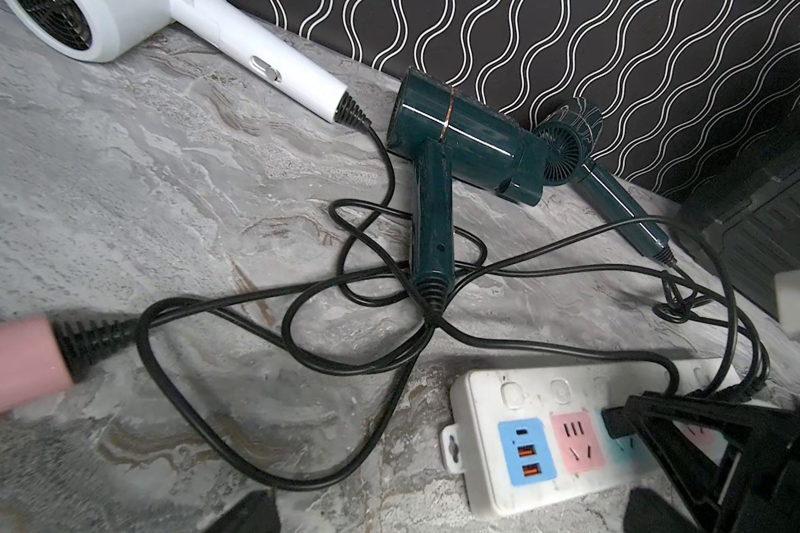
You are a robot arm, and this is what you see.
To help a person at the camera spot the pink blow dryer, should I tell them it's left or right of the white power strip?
left

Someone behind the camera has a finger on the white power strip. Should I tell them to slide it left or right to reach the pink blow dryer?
left

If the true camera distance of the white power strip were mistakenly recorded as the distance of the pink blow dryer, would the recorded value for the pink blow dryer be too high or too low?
too high

